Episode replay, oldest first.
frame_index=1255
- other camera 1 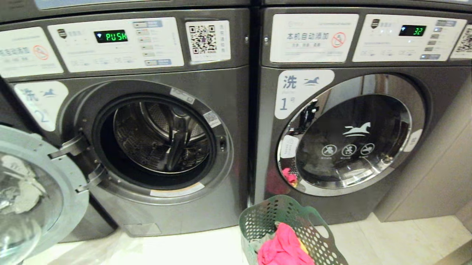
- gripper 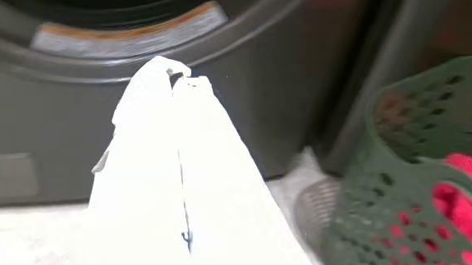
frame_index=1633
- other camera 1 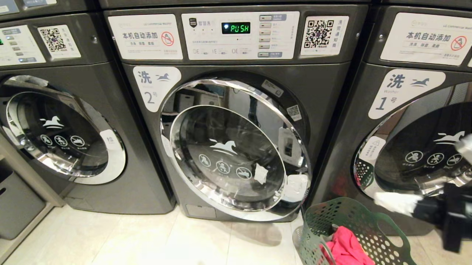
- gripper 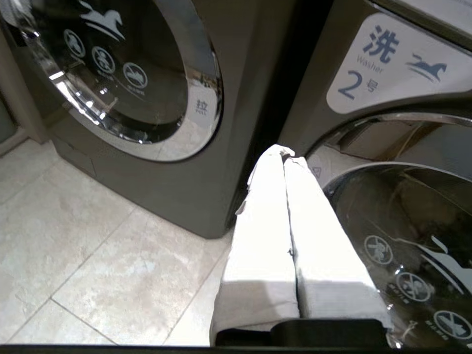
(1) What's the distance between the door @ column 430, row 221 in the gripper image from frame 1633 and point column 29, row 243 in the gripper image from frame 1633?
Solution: 43.6 inches.
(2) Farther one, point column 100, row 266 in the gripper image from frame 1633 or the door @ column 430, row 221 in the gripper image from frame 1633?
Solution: Point column 100, row 266 in the gripper image from frame 1633.
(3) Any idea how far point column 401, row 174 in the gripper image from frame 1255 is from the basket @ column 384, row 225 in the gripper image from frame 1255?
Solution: 3.7 inches.
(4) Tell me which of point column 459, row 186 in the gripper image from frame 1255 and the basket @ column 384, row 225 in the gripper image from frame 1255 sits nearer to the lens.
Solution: Point column 459, row 186 in the gripper image from frame 1255.
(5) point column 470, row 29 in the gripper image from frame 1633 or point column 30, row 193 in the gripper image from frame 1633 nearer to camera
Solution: Point column 470, row 29 in the gripper image from frame 1633.
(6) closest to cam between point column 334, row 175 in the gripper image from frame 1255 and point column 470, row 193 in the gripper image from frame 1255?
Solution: Point column 470, row 193 in the gripper image from frame 1255.
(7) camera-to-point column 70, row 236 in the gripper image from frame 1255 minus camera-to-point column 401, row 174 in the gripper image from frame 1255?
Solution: 5.5 inches.
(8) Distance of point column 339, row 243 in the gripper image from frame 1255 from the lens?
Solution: 32.8 inches.
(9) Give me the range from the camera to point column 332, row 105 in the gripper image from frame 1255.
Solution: 34.8 inches.
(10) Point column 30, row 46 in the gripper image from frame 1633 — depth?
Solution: 30.5 inches.
